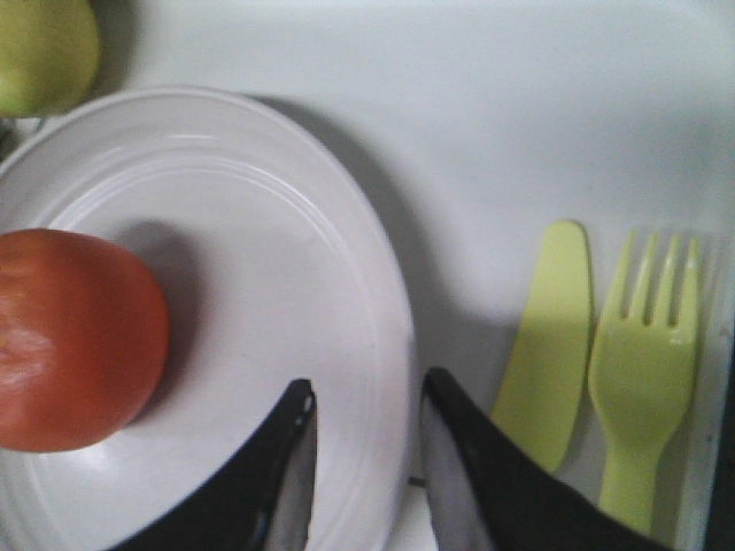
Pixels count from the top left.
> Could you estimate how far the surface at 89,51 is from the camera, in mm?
224
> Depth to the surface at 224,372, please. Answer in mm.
198
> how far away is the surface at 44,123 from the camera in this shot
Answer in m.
0.25
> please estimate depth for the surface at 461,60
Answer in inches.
8
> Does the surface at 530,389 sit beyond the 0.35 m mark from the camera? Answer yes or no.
no
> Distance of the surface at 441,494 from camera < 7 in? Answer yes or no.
yes
